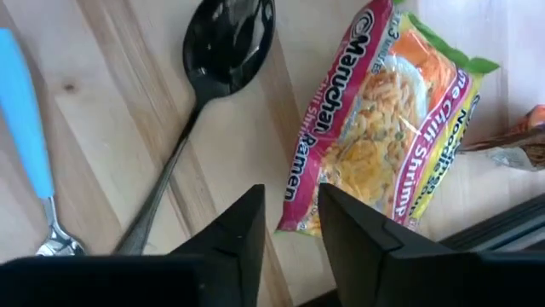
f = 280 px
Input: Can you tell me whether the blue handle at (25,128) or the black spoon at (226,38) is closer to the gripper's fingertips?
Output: black spoon
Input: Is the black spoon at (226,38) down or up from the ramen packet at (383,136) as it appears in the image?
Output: up
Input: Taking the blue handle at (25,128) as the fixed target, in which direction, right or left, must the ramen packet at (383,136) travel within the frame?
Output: left
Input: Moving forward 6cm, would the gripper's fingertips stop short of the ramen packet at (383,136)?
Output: Nope.
